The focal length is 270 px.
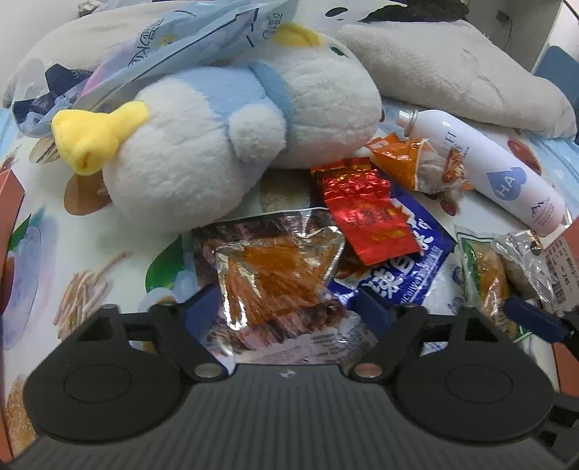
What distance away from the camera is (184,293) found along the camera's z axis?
0.155 metres

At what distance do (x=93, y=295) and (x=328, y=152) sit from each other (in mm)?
188

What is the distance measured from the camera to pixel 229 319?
14.7 centimetres

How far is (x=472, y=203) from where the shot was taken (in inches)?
9.20

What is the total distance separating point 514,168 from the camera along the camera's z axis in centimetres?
20.1

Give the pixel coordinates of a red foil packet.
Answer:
[366,213]

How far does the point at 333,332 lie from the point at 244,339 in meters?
0.049

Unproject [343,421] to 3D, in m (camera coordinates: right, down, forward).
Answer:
(0.011, 0.040, 0.044)

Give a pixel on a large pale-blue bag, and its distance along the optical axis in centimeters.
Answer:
[188,47], 12.1 centimeters

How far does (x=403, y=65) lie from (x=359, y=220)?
0.787 feet

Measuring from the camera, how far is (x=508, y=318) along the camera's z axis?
13.4cm

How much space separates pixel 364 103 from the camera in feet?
0.548

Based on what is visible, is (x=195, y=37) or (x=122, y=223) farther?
(x=122, y=223)

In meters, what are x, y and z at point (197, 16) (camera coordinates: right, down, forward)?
(-0.059, -0.135, 0.127)

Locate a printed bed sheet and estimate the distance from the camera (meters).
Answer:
(119, 231), 0.170 meters

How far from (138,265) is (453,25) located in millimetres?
741

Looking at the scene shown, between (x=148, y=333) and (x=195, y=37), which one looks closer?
(x=148, y=333)

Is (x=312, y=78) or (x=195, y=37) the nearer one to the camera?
(x=195, y=37)

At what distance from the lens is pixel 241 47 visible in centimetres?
14.4

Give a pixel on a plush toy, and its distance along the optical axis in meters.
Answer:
[224, 145], 0.122 meters

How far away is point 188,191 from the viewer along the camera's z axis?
0.399ft
